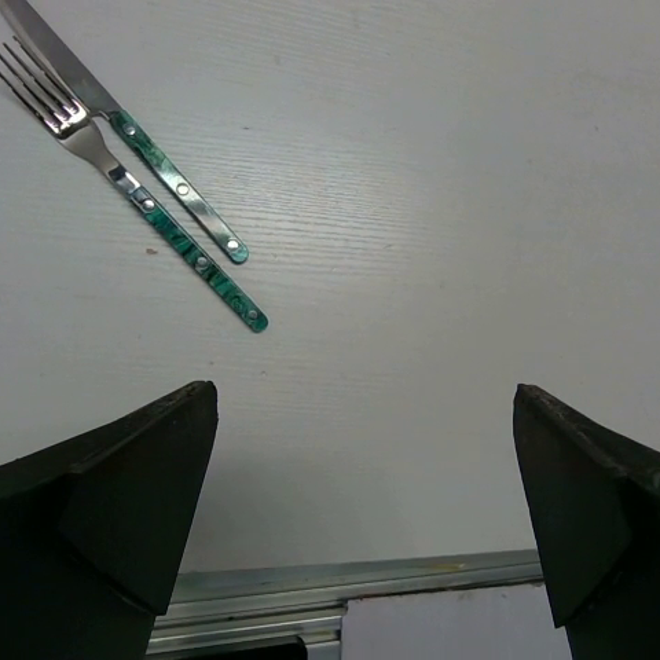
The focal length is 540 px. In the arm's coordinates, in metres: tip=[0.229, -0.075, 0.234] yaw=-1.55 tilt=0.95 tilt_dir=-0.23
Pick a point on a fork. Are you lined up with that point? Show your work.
Fork: at (57, 109)
Where the gripper would land if lowered straight down: (264, 367)
Offset right in the picture ≈ -0.125 m
Offset up in the picture ≈ 0.156 m
Picture right, in the arm's axes = (cos(yaw), sin(yaw)) = (cos(-1.55), sin(-1.55)) = (0.021, -1.000)
Picture up, in the arm's axes = (-sin(yaw), cos(yaw)) = (1.000, 0.021)
Move = offset right * picture right + offset up * picture up = -0.125 * (0.021, -1.000) + 0.156 * (1.000, 0.021) = (0.153, 0.128) m
Target = tip + move = (0.229, -0.075) + (0.153, 0.128) = (0.382, 0.053) m
Length of the move = sqrt(0.153^2 + 0.128^2) = 0.199 m
Lined up (within 0.02 m)? 0.199 >= 0.02, so no
